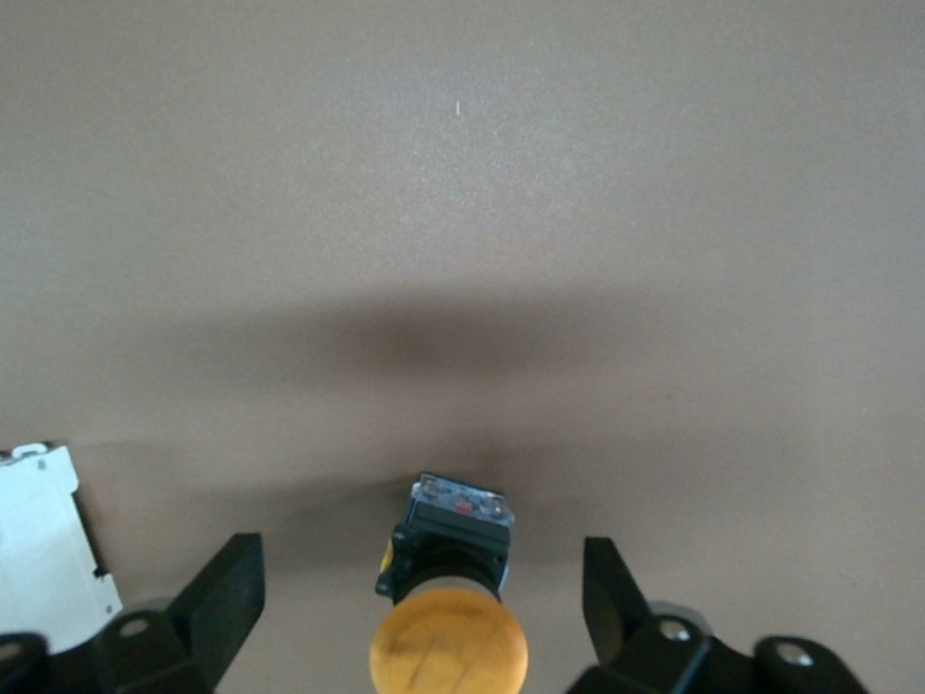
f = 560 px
Compute the distance from the fingertips to the yellow button.
(A) 1.7 centimetres (B) 3.3 centimetres (C) 6.6 centimetres (D) 13.0 centimetres
B
